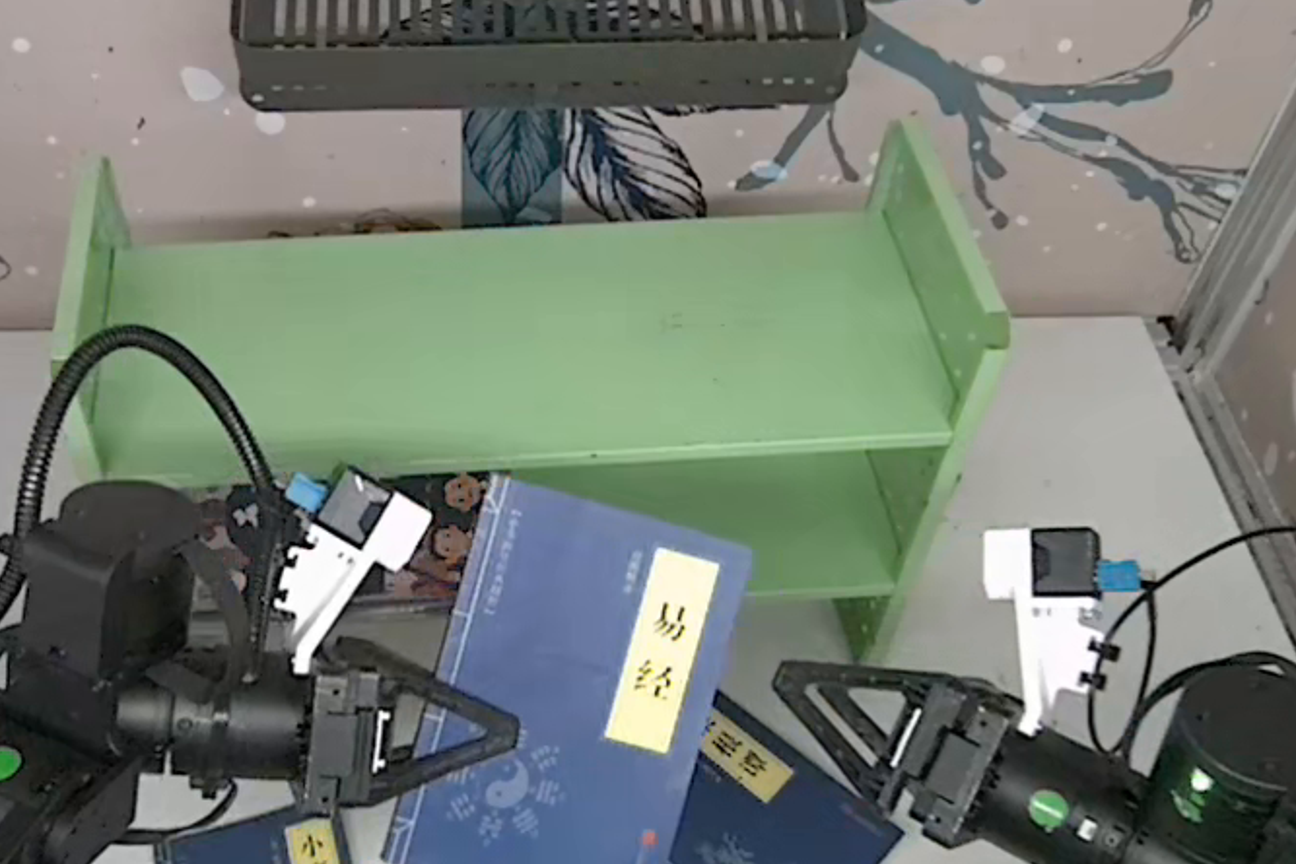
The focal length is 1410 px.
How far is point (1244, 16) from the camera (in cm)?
103.8
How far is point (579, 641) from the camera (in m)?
0.643
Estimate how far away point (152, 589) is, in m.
0.563
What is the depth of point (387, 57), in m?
1.066
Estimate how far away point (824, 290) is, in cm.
89.3
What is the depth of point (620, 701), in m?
0.656
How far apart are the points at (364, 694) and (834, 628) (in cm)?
53.9
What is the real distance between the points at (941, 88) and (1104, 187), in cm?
18.2
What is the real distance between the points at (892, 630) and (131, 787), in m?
0.573
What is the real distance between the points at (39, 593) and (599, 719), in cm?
25.9
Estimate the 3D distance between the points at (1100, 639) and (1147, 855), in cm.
9.3
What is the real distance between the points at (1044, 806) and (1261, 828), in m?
0.091
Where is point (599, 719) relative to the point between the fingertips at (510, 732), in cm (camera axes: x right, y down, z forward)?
4.1, -0.7, -0.2
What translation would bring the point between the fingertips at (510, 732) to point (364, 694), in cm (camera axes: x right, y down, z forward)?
-6.4, -2.8, -5.9
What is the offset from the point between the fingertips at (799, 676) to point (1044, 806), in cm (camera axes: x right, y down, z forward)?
8.0, 4.0, -8.9
